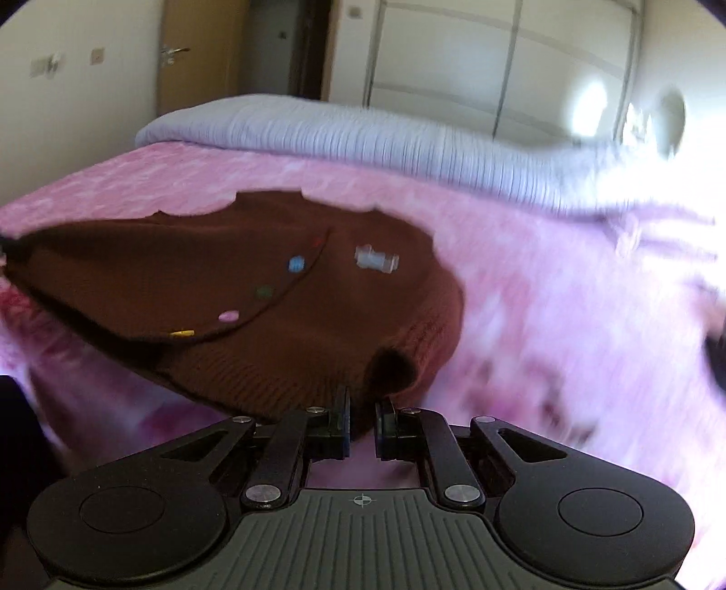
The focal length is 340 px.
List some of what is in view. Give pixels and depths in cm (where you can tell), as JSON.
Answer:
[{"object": "blanket", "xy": [545, 295], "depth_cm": 44.8}, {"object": "white label", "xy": [377, 260]}, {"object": "grey ribbed cover", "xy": [363, 136], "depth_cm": 79.2}, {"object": "door", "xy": [181, 50], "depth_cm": 135.4}, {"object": "cardigan", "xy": [226, 282]}]

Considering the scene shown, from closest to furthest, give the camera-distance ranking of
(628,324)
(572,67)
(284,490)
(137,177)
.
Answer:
(284,490)
(628,324)
(137,177)
(572,67)

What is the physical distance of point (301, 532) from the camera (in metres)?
0.05

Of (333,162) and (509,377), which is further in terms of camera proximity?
(333,162)

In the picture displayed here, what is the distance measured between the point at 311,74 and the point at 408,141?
2135 millimetres

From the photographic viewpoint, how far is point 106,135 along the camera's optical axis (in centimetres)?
127.2

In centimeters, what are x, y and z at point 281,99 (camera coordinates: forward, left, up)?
(93.2, 27.6, 70.1)

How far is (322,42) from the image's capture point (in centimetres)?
201.9

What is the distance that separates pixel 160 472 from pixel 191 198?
655mm

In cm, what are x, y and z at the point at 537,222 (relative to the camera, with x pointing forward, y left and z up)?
(70.4, -41.0, 21.2)

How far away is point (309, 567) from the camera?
39 millimetres

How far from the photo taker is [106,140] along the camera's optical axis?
1285 mm

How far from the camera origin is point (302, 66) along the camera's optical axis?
218.1 centimetres

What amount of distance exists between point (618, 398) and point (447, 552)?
38.0cm

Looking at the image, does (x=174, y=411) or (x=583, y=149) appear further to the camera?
(x=583, y=149)

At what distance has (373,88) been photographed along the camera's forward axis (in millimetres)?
1679

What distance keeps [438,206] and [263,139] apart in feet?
1.77

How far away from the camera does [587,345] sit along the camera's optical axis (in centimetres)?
36.5
